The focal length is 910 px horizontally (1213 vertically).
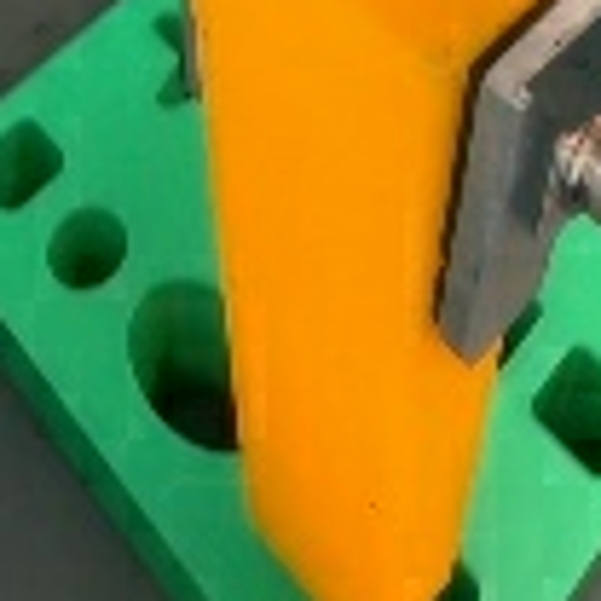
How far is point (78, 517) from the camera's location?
31.3 cm

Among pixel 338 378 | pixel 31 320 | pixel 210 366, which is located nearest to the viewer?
pixel 338 378

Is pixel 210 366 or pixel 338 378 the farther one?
pixel 210 366

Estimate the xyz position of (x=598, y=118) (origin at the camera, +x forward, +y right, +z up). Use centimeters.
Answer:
(11.2, 3.6, 1.7)

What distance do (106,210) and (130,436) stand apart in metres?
0.068

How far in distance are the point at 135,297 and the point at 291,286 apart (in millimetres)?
141

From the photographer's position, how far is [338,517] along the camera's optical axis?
19.9 centimetres

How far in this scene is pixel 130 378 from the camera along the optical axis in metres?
0.280

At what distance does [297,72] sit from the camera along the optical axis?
129 mm

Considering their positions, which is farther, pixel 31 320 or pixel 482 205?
pixel 31 320

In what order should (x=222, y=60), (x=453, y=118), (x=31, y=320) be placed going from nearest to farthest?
(x=453, y=118) → (x=222, y=60) → (x=31, y=320)

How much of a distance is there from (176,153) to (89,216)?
0.035 meters

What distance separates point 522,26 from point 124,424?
18.6cm

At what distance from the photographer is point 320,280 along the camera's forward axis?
153 mm

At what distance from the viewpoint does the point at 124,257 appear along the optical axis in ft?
1.043

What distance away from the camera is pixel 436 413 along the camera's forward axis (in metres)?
0.165

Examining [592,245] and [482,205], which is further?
[592,245]

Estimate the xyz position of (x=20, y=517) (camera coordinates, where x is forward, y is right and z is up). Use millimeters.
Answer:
(313, -98, -57)

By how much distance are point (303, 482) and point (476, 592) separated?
7.6cm

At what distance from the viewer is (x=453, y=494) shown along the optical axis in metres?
0.199

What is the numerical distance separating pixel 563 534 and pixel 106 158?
0.179m

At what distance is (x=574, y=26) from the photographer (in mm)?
109

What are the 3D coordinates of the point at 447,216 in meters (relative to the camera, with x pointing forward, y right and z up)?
(0.127, 0.021, 0.009)
